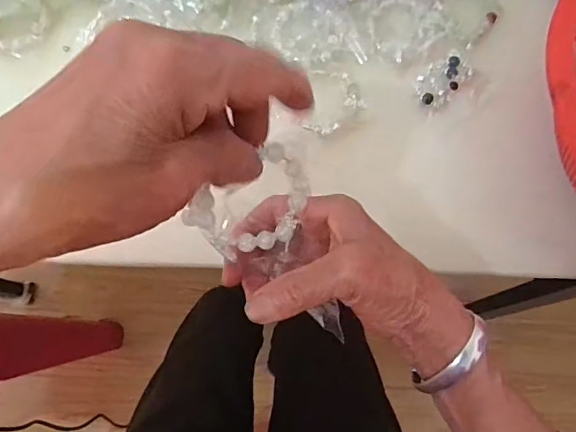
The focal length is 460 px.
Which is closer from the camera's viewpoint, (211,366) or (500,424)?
(500,424)

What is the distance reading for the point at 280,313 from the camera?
0.241 metres

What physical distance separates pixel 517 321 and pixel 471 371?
1.042 metres

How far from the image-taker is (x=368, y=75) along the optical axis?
0.387 m

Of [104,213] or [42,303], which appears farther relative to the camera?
[42,303]

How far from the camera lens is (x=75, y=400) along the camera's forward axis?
102.4 centimetres

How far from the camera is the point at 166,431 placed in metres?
0.524

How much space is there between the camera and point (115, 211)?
150mm

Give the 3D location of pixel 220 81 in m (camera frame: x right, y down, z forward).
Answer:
(-0.023, -0.045, 0.153)

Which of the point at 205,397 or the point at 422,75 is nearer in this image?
the point at 422,75

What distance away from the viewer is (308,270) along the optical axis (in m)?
0.238

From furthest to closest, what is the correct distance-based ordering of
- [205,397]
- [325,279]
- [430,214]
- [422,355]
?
[205,397] > [430,214] > [422,355] > [325,279]

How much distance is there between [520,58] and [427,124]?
4.13 inches

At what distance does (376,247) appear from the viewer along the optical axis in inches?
9.60

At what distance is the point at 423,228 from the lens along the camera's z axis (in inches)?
14.07

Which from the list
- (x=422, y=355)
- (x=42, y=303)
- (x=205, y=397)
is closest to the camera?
(x=422, y=355)

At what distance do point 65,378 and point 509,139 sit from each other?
3.391ft

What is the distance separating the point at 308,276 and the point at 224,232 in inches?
1.92

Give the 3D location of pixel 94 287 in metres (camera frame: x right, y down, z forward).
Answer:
(-0.469, 0.173, 1.118)

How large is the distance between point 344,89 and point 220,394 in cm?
39.4

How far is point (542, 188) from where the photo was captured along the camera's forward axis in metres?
0.364

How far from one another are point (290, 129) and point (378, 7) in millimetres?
145

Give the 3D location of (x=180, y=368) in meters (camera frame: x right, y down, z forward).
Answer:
(-0.129, 0.183, 0.556)
